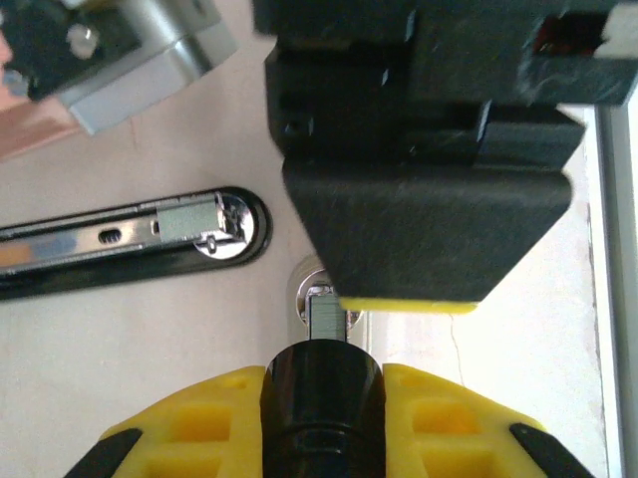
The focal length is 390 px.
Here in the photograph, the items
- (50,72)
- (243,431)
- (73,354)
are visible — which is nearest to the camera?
(243,431)

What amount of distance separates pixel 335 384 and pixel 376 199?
3.6 centimetres

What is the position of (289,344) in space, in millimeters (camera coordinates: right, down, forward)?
(-14, 48, 177)

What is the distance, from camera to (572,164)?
0.19 m

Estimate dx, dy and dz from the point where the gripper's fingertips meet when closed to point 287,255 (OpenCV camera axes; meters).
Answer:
(-0.016, -0.027, 0.087)

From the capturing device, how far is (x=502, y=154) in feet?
0.25

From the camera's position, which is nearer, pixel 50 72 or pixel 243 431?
pixel 243 431

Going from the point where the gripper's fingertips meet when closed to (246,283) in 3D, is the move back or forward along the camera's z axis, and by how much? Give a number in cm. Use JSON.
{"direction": "forward", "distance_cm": 8.5}

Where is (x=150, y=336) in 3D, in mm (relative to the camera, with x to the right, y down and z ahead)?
(-76, 44, 175)

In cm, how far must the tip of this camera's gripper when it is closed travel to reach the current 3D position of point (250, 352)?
9.0

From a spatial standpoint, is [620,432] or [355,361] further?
[620,432]

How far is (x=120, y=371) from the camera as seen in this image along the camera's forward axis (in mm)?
173

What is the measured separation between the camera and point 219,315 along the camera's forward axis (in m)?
0.18

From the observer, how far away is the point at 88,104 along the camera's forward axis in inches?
3.50

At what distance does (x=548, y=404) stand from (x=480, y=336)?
45mm

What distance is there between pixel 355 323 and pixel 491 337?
6.5 centimetres

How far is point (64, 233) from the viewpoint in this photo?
0.15m

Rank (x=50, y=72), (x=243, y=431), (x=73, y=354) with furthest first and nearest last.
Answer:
(x=73, y=354), (x=50, y=72), (x=243, y=431)

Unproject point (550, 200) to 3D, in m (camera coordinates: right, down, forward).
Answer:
(0.045, -0.007, 0.076)

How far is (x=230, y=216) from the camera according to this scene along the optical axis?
0.16 m

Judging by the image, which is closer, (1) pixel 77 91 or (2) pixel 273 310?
(1) pixel 77 91

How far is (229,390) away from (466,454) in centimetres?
4.4

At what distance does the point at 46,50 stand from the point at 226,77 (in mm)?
112

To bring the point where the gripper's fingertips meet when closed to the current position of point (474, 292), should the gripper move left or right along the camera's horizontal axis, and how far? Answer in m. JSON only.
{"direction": "right", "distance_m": 0.035}

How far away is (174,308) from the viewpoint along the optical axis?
0.578 feet

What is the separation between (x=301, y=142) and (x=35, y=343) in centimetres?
16.9

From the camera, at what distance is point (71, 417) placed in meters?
0.17
